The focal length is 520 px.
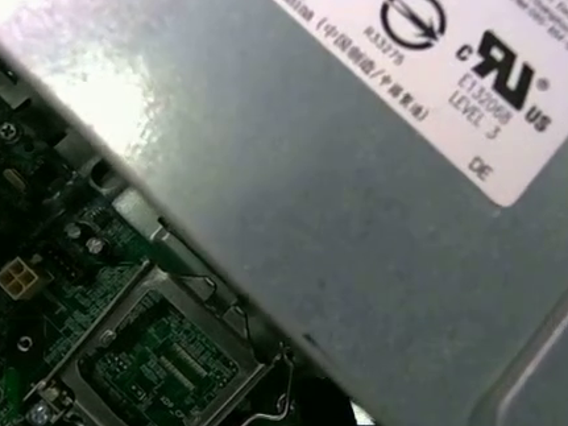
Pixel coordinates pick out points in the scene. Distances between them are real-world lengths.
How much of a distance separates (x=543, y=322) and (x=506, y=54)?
2.3cm

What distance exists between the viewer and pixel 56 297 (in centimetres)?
17.2

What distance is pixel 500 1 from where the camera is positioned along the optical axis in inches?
1.81

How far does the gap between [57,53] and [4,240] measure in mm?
152

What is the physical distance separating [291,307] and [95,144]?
2.0cm

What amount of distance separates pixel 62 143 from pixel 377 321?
0.169 meters

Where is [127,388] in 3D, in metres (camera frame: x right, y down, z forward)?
(-0.051, 0.057, 0.171)

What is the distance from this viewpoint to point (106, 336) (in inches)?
6.74

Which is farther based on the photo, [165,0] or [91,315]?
[91,315]

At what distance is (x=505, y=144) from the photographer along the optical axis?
44 millimetres

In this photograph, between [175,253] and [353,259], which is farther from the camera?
[175,253]

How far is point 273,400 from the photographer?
0.573 ft

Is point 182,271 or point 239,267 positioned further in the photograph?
point 182,271

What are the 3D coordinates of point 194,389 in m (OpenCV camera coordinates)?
(-0.029, 0.058, 0.173)

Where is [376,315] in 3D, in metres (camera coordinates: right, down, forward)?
(0.007, 0.008, 0.041)

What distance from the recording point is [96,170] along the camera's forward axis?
0.184 m

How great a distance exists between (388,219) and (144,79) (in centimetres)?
2.3

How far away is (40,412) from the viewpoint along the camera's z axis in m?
0.165

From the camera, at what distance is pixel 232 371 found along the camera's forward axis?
0.176m

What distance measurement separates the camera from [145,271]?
17.7 centimetres

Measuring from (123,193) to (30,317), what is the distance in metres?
0.050
